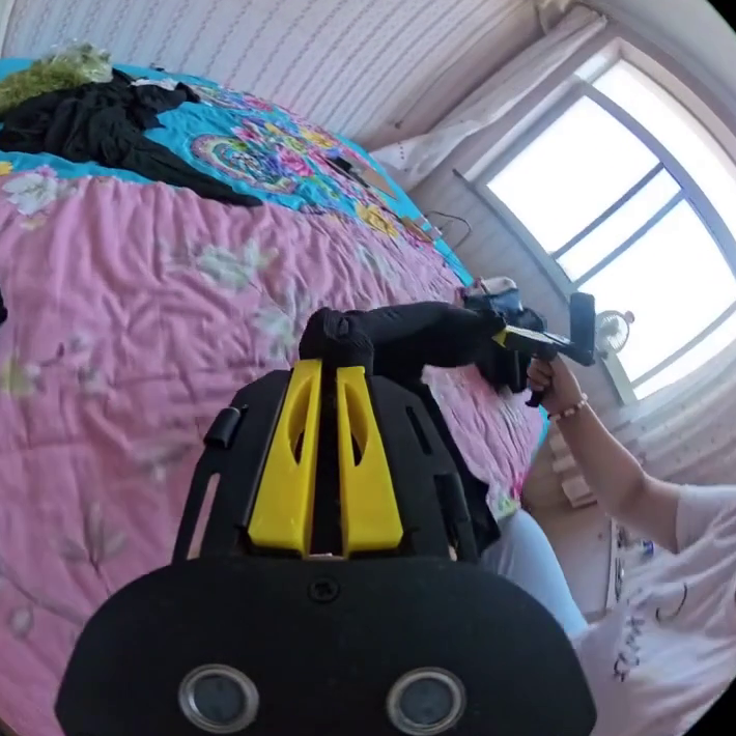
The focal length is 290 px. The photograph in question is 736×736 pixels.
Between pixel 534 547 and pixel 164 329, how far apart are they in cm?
108.9

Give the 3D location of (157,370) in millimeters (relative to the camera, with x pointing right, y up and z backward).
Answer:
(-289, -5, -335)

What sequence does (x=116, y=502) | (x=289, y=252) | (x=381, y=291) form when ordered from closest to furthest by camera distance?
(x=116, y=502) → (x=289, y=252) → (x=381, y=291)

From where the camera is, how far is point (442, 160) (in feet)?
7.75

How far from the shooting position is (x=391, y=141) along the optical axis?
2277mm

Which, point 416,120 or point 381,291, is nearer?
point 381,291

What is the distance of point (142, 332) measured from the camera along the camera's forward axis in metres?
0.34

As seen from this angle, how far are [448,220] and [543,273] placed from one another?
39.88 inches

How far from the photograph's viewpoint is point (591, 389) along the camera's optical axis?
2.02m

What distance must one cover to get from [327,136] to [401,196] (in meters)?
0.70

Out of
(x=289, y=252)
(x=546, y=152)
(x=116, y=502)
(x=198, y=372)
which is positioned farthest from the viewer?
(x=546, y=152)

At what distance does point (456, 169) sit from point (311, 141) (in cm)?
167.0

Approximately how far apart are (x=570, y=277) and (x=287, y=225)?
2.57 meters

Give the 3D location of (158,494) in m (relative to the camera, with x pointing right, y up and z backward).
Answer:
(-0.240, -0.151, -0.265)

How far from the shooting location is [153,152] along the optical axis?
20.26 inches

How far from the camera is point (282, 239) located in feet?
2.19

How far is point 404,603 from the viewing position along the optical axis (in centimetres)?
4.6

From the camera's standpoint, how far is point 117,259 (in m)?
0.35

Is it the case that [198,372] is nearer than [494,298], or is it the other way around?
[198,372]

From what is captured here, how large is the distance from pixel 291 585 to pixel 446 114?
3308 millimetres

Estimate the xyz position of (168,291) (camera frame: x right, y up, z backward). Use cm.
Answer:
(-32.4, 12.5, -39.6)

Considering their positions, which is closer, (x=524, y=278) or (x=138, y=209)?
(x=138, y=209)

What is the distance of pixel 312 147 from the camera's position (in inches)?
51.56
